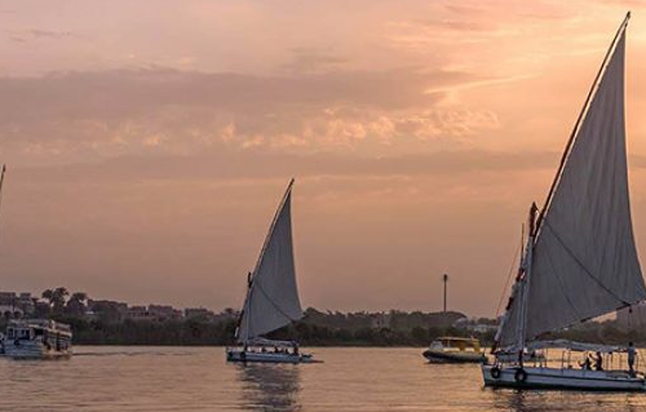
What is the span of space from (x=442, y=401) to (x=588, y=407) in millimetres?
8567

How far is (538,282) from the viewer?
74798 millimetres

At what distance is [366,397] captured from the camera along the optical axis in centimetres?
7417

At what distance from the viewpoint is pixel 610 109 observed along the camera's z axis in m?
72.1

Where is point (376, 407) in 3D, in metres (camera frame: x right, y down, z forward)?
(2.67, 10.07, 64.60)

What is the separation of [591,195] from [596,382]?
40.8 ft

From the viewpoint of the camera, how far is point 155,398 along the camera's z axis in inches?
2774

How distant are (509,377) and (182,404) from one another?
76.5 ft

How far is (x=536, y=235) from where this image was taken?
74.9 meters

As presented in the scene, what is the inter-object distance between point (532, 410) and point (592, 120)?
17.5m

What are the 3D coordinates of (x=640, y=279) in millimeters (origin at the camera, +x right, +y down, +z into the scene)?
(17569, 4079, 71932)

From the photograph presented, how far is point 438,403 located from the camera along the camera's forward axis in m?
69.3

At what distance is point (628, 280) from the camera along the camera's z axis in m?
71.8

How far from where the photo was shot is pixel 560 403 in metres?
69.6

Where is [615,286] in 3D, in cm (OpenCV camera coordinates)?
(1621, 444, 7190)

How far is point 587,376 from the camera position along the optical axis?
3027 inches

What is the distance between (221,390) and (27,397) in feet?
46.6

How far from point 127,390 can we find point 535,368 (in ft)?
81.5
